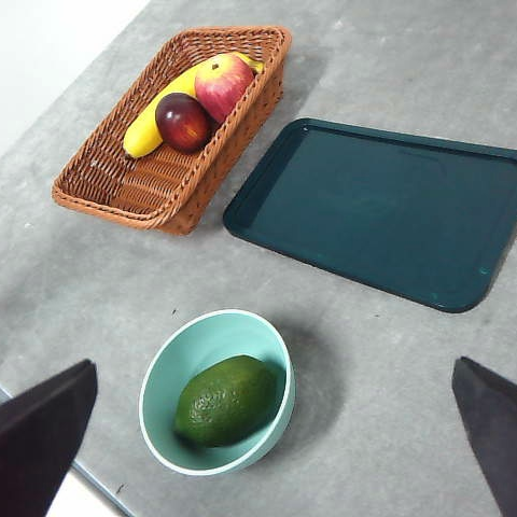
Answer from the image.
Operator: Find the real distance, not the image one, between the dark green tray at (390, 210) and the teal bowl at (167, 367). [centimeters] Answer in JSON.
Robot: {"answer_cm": 23.7}
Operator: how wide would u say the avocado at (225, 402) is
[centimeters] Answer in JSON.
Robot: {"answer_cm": 5.6}
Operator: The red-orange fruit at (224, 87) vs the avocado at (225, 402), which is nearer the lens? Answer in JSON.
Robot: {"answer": "avocado"}
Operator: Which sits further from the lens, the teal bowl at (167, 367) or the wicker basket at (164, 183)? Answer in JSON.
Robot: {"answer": "wicker basket"}
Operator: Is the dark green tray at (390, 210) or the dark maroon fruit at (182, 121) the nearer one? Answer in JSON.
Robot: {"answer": "dark green tray"}
